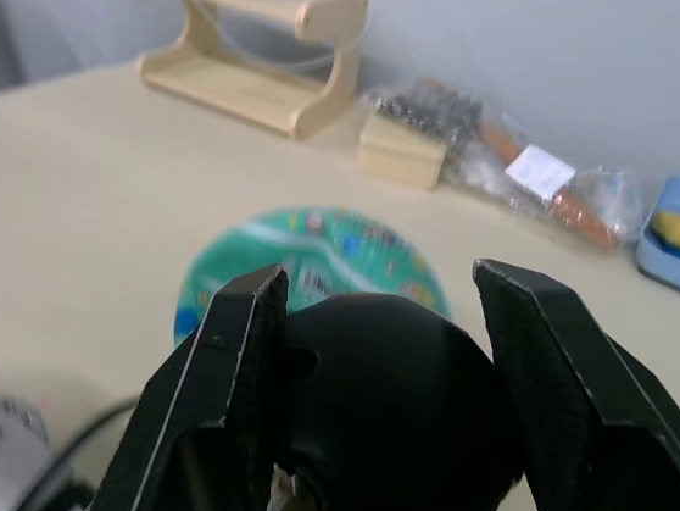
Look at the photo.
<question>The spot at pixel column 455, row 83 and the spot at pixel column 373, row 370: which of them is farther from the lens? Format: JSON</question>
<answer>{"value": "spot at pixel column 455, row 83"}</answer>
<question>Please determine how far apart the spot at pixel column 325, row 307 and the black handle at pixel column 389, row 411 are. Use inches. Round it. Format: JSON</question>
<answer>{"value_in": 1}</answer>
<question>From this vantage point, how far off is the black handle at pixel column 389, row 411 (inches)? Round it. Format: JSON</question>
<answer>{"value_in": 3}</answer>
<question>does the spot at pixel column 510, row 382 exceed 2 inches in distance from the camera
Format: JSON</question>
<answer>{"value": true}</answer>
